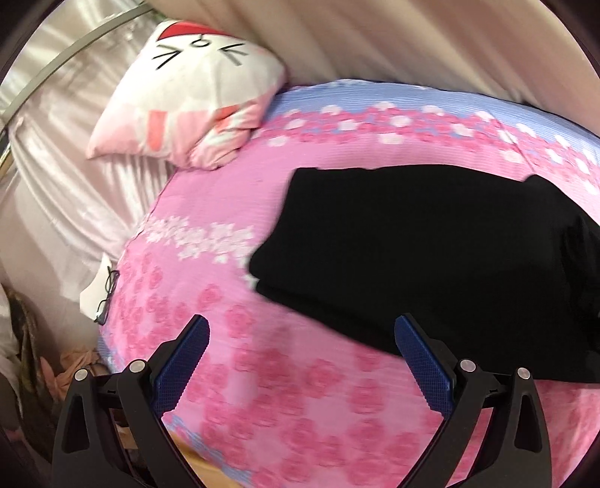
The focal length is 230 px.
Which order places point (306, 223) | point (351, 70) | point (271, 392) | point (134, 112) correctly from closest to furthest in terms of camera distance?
point (271, 392) → point (306, 223) → point (134, 112) → point (351, 70)

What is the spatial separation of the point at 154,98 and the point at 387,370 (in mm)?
520

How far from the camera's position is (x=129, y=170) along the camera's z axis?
406 millimetres

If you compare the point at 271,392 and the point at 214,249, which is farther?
the point at 214,249

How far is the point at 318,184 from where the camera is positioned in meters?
0.264

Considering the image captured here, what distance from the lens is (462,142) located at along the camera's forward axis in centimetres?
25.6

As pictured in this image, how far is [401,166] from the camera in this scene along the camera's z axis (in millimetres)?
253

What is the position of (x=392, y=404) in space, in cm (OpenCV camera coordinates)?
(7.5, 12.7, 15.4)

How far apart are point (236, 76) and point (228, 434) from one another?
21.57 inches

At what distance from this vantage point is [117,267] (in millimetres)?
423

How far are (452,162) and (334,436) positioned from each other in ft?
1.108

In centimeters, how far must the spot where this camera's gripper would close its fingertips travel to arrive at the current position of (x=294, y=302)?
9.2

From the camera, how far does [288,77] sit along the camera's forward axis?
1.501ft

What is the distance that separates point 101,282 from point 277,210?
1.478 feet

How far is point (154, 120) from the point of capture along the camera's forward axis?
0.316 m

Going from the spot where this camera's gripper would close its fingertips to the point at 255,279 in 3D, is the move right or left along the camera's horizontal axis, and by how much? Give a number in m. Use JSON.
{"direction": "left", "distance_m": 0.051}

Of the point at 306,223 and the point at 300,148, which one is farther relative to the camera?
the point at 300,148

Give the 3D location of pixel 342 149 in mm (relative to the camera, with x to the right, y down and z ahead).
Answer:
(61, -153, 323)

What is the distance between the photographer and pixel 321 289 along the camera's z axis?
0.714ft

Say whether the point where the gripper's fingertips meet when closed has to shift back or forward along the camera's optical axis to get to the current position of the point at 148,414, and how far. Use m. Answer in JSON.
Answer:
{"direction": "back", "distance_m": 0.088}

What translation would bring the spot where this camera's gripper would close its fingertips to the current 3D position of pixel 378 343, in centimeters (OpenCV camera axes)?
(6.6, 4.3, 5.2)

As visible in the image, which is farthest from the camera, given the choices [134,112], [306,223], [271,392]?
[134,112]

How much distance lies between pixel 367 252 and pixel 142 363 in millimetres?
202

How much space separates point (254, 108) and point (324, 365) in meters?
0.453

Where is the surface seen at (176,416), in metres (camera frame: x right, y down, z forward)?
(-0.148, 0.196, 0.197)

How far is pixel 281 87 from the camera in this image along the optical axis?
19.70 inches

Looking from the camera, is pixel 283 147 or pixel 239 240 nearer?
pixel 239 240
